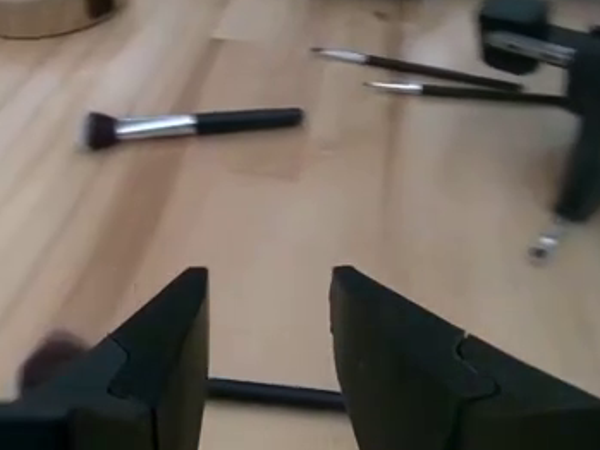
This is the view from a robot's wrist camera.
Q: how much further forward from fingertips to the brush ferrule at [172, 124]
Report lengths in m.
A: 0.235
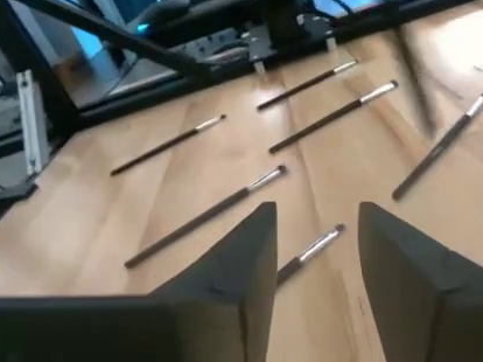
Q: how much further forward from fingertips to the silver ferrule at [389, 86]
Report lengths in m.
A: 0.285
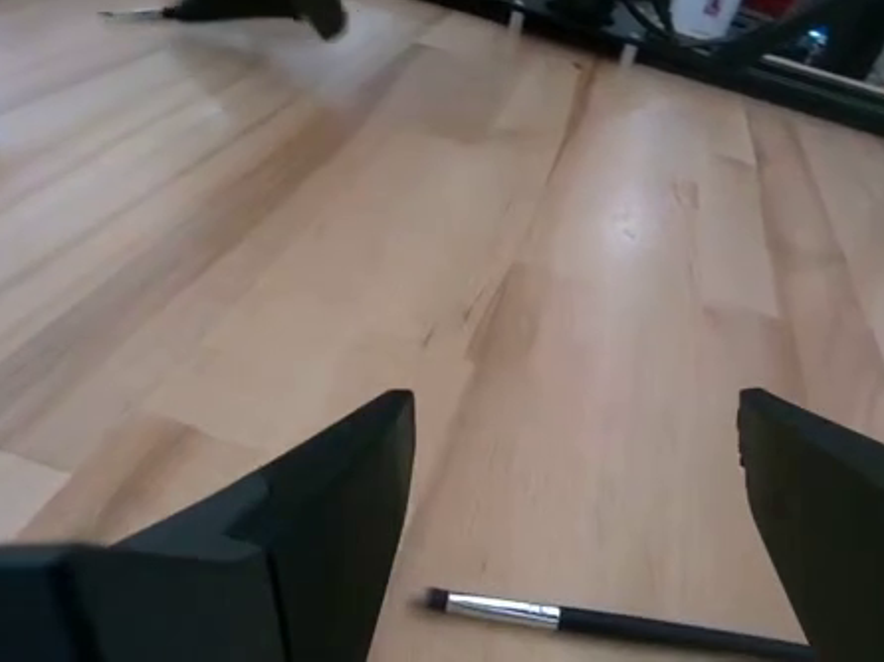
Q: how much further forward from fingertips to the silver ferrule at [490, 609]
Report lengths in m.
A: 0.039
